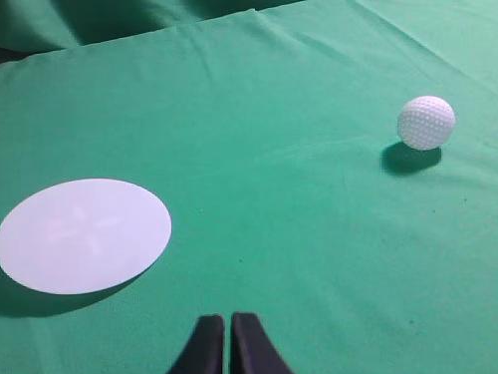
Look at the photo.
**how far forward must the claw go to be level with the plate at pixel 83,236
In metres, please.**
0.212 metres.

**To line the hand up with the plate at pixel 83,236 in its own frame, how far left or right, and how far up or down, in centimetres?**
9.9 centimetres left, 5.9 centimetres down.

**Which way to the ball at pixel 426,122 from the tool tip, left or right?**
Right.

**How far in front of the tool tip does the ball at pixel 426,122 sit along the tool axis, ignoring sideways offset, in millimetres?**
261 millimetres.

